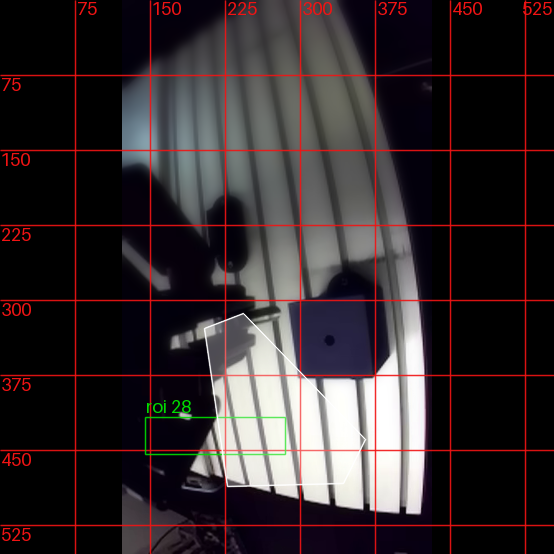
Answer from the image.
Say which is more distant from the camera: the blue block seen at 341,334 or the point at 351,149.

The point at 351,149

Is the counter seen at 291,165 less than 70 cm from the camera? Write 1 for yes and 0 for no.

1

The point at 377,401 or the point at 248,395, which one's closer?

The point at 377,401

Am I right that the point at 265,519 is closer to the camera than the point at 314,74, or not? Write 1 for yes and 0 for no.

0

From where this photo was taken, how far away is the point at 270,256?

38.8 cm

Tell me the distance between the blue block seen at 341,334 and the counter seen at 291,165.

21.6 cm

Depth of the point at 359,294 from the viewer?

26.0 cm

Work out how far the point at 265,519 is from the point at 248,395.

185.7 cm

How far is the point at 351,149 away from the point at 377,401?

28.0 cm

